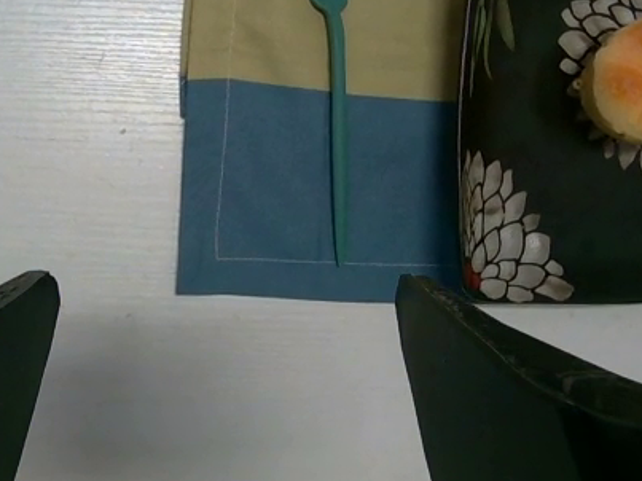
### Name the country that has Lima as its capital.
Lima is the capital of Peru.

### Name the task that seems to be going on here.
Possibly setting or clearing a table

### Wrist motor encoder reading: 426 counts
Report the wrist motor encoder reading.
426 counts

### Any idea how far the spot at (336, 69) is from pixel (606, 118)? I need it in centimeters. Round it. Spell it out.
fourteen centimetres

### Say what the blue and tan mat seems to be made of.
Stitched fabric

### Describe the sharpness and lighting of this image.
Slightly soft, dim and uneven lighting

